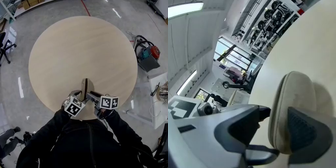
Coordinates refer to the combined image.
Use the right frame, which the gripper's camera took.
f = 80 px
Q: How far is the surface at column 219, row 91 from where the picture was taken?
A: Around 4.341 m.
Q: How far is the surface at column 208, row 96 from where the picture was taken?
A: Around 4.609 m.
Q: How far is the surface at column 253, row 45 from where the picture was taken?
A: Around 2.441 m.
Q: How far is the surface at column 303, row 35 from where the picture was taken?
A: Around 0.273 m.
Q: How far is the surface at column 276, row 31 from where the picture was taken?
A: Around 1.917 m.
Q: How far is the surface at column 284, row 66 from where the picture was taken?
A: Around 0.336 m.
